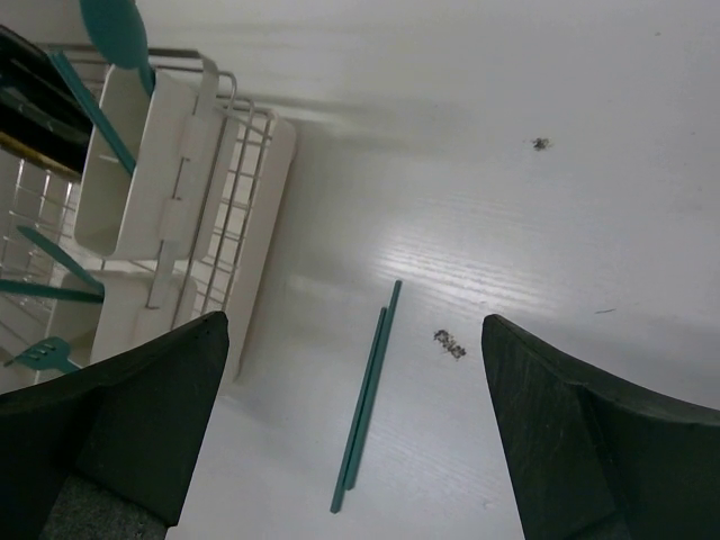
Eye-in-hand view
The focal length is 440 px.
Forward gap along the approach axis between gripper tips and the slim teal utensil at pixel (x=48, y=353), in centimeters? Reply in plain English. The along-axis distance from the fingertips to the slim teal utensil at pixel (x=48, y=353) works out to 4.4 cm.
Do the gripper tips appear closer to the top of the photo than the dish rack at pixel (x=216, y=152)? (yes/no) No.
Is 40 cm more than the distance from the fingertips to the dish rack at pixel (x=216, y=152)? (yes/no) yes
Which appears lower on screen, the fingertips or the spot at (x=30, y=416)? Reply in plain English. In the shot, the spot at (x=30, y=416) appears lower than the fingertips.
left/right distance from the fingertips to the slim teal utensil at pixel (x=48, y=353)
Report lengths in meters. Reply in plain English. The left-right offset of the slim teal utensil at pixel (x=48, y=353) with respect to the end effector is 0.184 m left.
